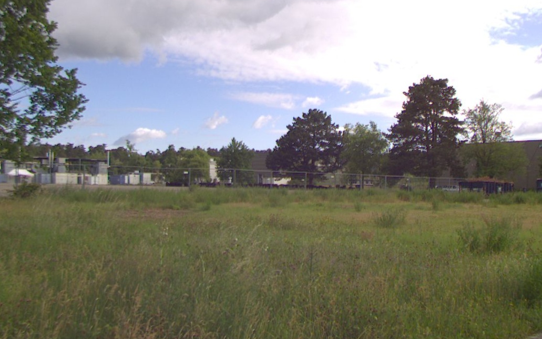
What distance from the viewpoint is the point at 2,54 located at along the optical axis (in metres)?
22.7

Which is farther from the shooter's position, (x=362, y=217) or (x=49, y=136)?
(x=49, y=136)

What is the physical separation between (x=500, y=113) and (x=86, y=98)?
69.2 metres

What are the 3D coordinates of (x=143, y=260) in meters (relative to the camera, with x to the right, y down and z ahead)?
(-1.51, 1.04, 6.13)

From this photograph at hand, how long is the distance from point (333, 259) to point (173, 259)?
7.84 ft

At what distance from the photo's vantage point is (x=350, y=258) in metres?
7.53

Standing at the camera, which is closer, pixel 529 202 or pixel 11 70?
pixel 11 70

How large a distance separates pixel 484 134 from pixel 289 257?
8033 cm

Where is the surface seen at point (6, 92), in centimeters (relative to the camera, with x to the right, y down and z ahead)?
(-1122, -315, 2201)

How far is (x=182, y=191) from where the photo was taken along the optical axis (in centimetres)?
2797

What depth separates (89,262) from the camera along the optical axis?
644 centimetres

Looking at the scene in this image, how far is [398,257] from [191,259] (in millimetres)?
3552

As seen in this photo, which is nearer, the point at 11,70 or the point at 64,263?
the point at 64,263

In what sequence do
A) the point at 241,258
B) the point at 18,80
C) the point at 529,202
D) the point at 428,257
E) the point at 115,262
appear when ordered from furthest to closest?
the point at 529,202 → the point at 18,80 → the point at 428,257 → the point at 241,258 → the point at 115,262

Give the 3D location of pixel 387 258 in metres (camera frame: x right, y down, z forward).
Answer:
(1.59, 1.18, 7.16)

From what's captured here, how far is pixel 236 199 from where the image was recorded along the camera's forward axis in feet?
93.8

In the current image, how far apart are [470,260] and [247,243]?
322 centimetres

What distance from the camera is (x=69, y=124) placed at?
23977mm

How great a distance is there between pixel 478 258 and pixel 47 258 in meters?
6.00

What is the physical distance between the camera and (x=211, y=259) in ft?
21.9

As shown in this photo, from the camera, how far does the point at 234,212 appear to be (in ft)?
63.4

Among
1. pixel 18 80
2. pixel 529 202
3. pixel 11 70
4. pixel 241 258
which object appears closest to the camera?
pixel 241 258

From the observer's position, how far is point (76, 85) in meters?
24.9
